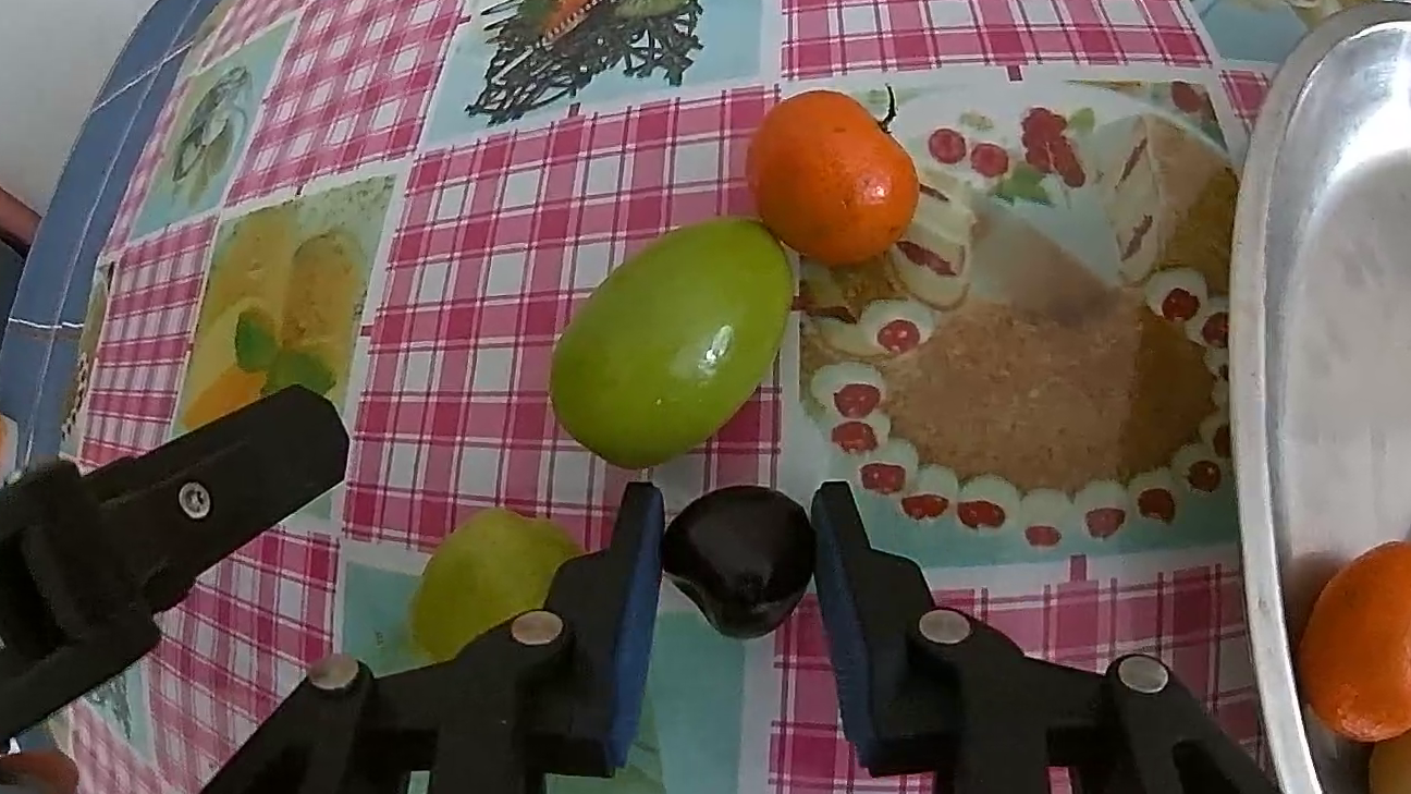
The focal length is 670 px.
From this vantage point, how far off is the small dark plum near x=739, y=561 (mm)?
approximately 108 mm
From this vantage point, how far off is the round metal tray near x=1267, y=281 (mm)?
approximately 94 mm
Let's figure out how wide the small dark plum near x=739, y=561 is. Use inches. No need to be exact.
approximately 1 in
